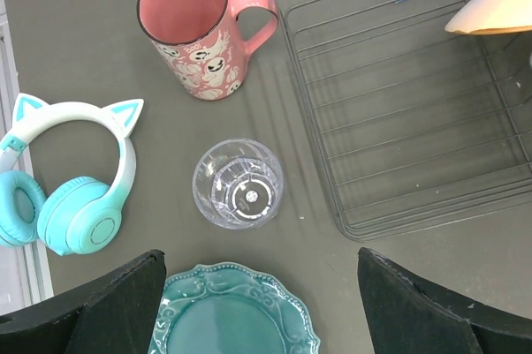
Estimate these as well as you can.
Suppose a toy car drives from the teal cat-ear headphones straight to the photo's left side. Does it have to cross the middle of the photo?
no
In a mirror-image copy of this picture, where would the pink mug be relative to the teal cat-ear headphones: left or right?
left
If the gripper ignored the item closer to the image's bottom edge, which of the teal cat-ear headphones or the pink mug would it pick?
the pink mug
If you slide a sheet of paper up over the printed photo from its bottom edge, which of the teal cat-ear headphones or the pink mug gets hidden first?
the teal cat-ear headphones
Which half of the photo could you skip when looking for the part of the dish rack at 418,110, left or right?
left
Would the pink mug survive a crop that discards everything to the left of the gripper?
no
